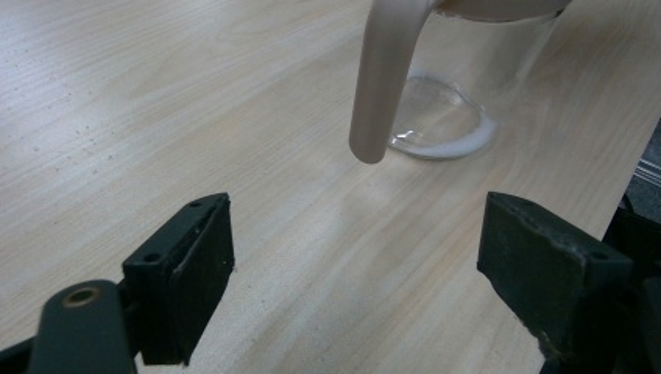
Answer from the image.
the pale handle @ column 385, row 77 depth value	0.12 metres
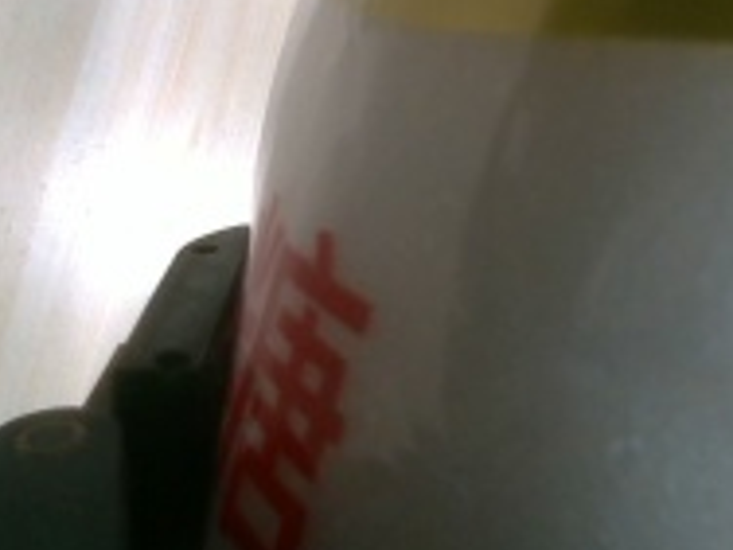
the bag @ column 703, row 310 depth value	0.05 metres
